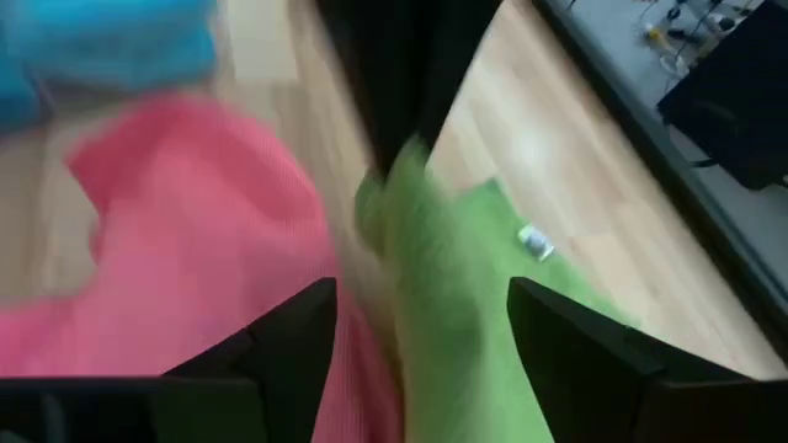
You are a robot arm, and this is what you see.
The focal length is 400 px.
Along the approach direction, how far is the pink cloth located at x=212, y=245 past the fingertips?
~51 millimetres

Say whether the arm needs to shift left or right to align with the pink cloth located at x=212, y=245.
left

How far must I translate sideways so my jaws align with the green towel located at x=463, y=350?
right 11 millimetres

